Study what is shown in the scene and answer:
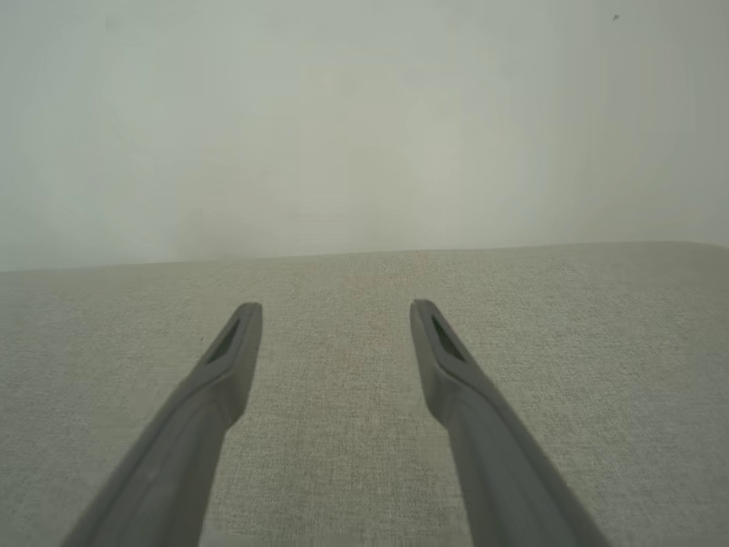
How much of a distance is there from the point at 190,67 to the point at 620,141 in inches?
20.14

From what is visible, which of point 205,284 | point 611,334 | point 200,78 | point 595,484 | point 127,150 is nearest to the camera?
point 595,484

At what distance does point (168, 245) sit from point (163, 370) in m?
0.377

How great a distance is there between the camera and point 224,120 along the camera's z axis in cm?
46.5

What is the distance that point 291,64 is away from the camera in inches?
17.21

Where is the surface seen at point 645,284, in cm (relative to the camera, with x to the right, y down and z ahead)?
(21.2, 0.8, 28.3)

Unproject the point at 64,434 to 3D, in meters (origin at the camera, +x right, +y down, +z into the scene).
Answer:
(-0.156, 0.084, 0.177)

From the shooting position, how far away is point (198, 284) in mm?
323

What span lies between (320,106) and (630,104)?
0.353 metres

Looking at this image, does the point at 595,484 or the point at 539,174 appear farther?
the point at 539,174

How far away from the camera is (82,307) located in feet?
0.964

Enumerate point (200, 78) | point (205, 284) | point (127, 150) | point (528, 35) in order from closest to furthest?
point (205, 284), point (528, 35), point (200, 78), point (127, 150)

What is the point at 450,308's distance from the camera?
0.262 meters

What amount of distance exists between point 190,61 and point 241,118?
0.082 m

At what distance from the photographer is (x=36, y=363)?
0.229 m

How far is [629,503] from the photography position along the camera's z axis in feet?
0.457

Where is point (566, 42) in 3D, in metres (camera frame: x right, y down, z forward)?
(0.215, -0.246, 0.414)

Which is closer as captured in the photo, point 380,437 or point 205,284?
point 380,437

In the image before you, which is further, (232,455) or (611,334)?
(611,334)

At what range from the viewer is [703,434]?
0.164m

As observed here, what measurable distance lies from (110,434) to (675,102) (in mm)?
606

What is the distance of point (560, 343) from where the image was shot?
223mm

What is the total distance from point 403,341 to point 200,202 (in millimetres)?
401
